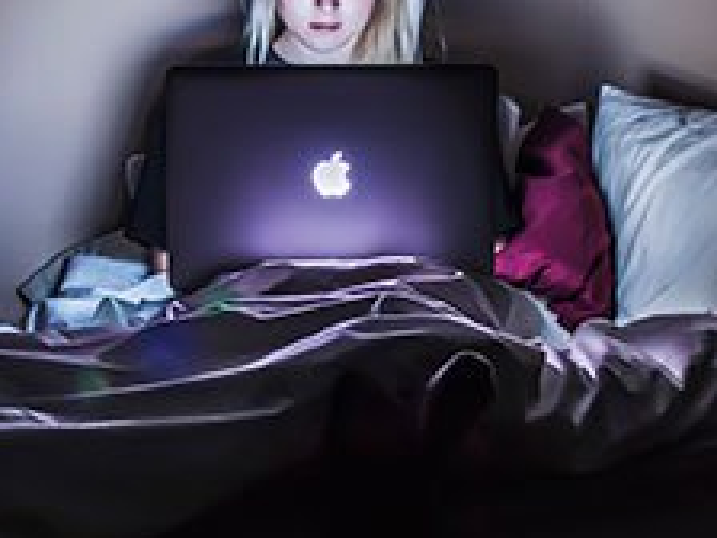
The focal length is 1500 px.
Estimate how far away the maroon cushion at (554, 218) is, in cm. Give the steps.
Endpoints: (567, 109), (567, 328)
True size ≈ 28.5 cm
Size in pixels = 328 - 109 = 219 px
Distance from the camera = focal length * true size / size in pixels = 1500 * 28.5 / 219 = 195.2 cm
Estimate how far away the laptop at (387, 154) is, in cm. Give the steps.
Endpoints: (163, 189), (507, 179)
True size ≈ 38.6 cm
Size in pixels = sqrt((507 - 163)^2 + (189 - 179)^2) = 344 px
Distance from the camera = focal length * true size / size in pixels = 1500 * 38.6 / 344 = 168.3 cm
